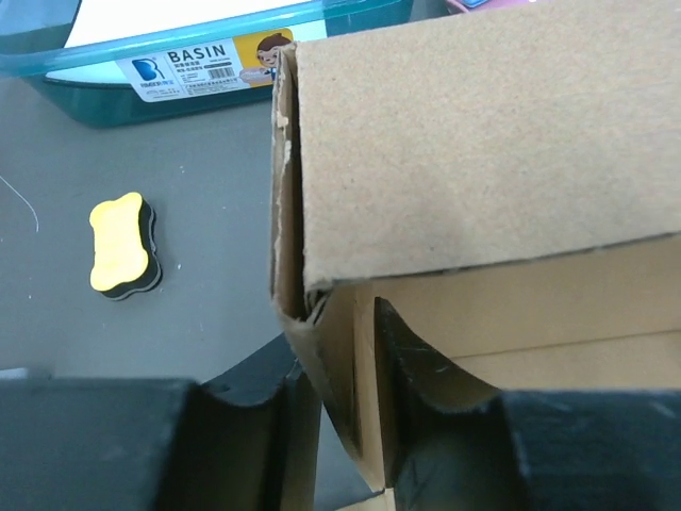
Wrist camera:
Would cropping away the left half of this picture keep the yellow sponge at x=126, y=268 in view?
No.
Compared with the spot now at the image centre, does the yellow sponge at x=126, y=268 slip out of the picture later or earlier when the camera turns left?
Later.
